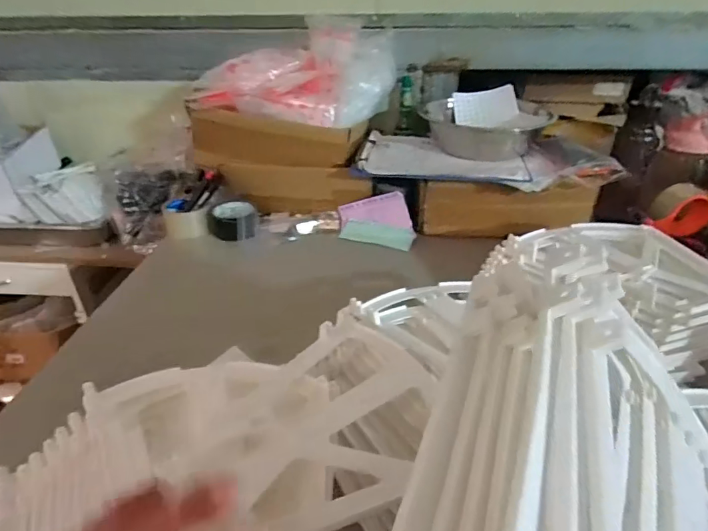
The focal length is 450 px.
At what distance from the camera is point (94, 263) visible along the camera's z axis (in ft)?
2.943

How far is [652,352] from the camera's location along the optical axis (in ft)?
0.894

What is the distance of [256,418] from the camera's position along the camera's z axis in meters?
0.373

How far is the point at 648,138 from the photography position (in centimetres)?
79.0

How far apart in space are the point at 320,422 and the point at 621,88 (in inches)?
43.50

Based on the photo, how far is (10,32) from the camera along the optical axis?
1.017 m

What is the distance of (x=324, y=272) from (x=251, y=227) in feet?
0.539

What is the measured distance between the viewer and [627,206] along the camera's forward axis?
854mm

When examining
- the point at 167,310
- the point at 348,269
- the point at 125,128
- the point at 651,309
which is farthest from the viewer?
the point at 125,128

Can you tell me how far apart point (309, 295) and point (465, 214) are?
317mm

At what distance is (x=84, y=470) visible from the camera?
38.6 centimetres

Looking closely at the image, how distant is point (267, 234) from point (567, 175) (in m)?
0.521

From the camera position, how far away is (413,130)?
101.7 centimetres

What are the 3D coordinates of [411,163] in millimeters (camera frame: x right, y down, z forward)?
(101, -180, 800)

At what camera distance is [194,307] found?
66.3 centimetres

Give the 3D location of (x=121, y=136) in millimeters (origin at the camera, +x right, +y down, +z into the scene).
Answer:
(-576, -320, 1123)

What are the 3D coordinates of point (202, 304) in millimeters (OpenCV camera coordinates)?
(-223, 58, 669)

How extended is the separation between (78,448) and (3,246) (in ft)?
2.542

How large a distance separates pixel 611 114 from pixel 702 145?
0.397 metres

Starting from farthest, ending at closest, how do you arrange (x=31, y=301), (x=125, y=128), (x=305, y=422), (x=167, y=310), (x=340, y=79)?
(x=125, y=128), (x=31, y=301), (x=340, y=79), (x=167, y=310), (x=305, y=422)

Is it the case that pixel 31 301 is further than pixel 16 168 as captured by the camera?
Yes

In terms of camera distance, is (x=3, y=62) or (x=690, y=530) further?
(x=3, y=62)

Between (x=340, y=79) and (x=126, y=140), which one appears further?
(x=126, y=140)
